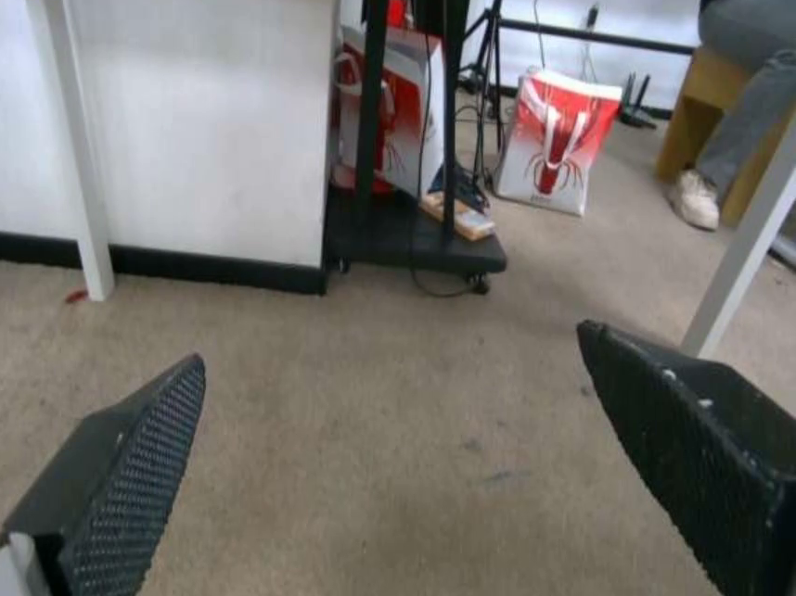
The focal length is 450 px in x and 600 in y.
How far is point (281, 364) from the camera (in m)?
0.806
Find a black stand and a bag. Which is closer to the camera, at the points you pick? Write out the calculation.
Black stand: at (386, 231), depth ≈ 104.5 cm
Bag: at (565, 115), depth ≈ 136.6 cm
Depths: 104.5 < 136.6
Closer: black stand
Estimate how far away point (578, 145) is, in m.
1.379
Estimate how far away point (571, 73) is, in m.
2.694
